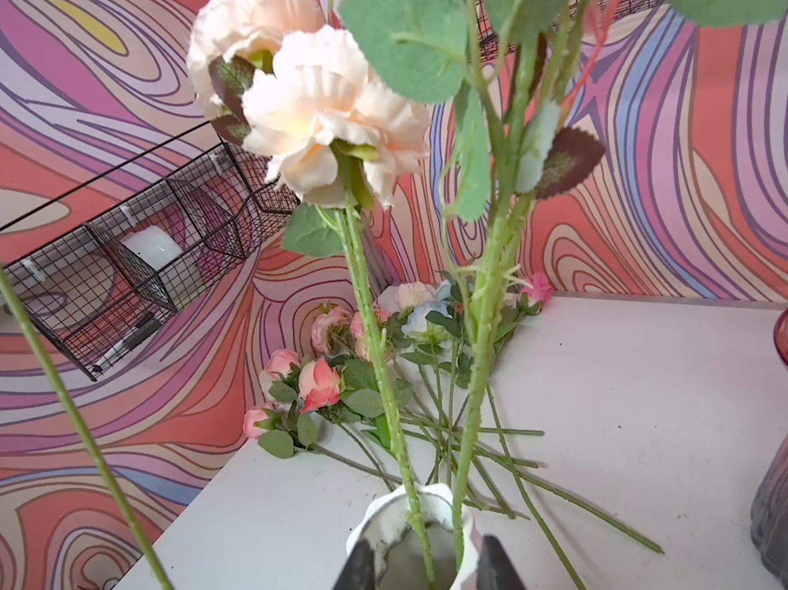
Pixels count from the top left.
Suppose a robot must pull the tall cream rose located at (250, 16), not push it, so it lines up with the image centre. Which side of the tall cream rose located at (250, 16) should the gripper hold, left or right?
right
To get farther from the tall cream rose located at (250, 16), which way should the gripper slide sideways in the camera's view, right or left?
right
